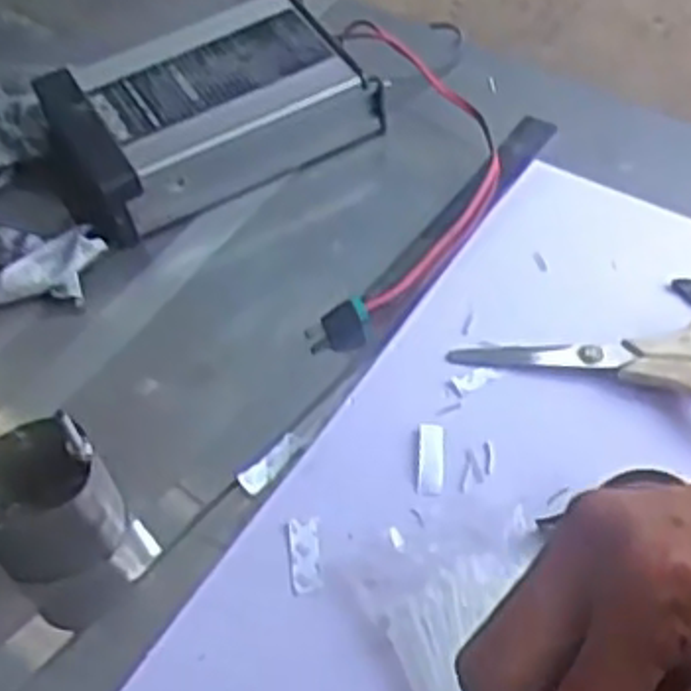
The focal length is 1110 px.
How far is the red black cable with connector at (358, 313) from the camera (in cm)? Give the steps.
Opposite edges: (376, 23), (341, 353)
Physical size ≈ 19.5 cm
Size in pixels = √((376 - 341)² + (353 - 23)²) = 332 px
Depth = focal length · physical size / size in pixels = 1110 · 19.5 / 332 = 65.2 cm
